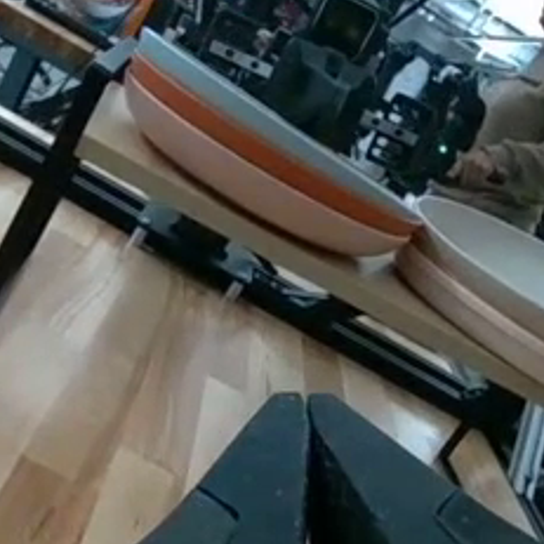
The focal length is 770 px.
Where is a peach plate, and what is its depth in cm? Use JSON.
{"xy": [297, 215], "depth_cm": 38.6}
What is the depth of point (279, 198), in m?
0.380
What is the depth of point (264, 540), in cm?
6.4
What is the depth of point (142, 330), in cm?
58.1
